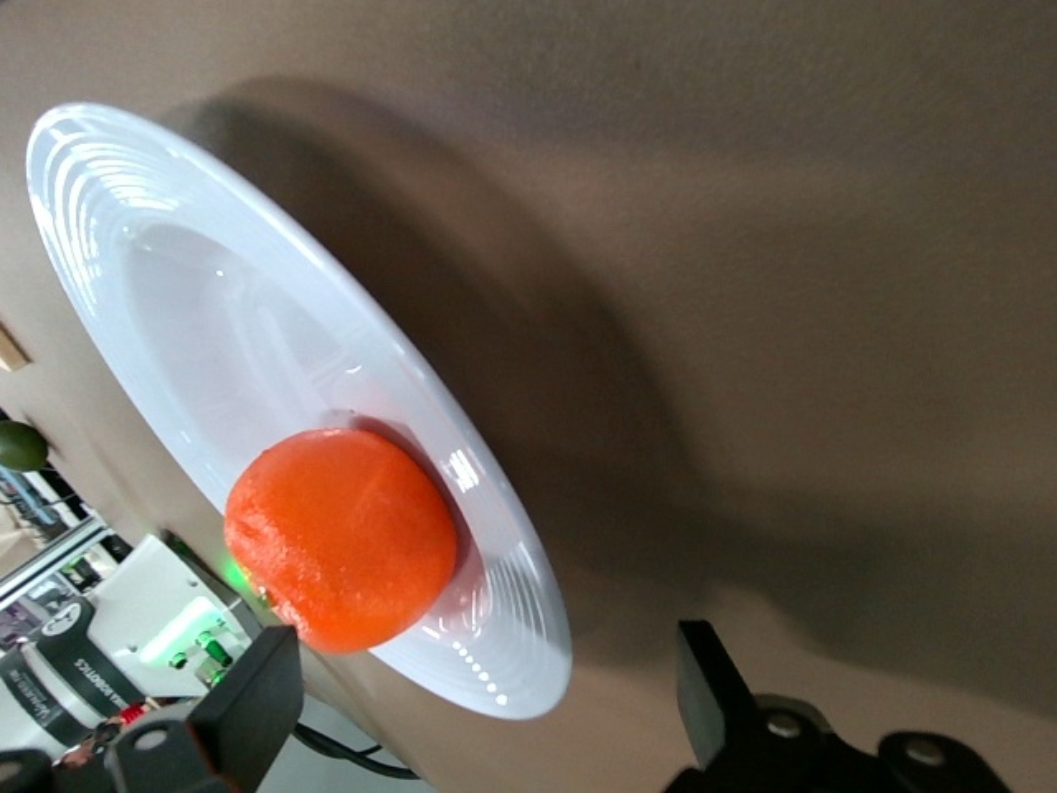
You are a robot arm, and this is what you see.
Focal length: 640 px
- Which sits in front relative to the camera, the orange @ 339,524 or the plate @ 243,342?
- the orange
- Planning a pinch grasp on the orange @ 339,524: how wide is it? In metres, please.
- about 0.057 metres
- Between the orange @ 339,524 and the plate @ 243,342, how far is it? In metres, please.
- about 0.083 metres
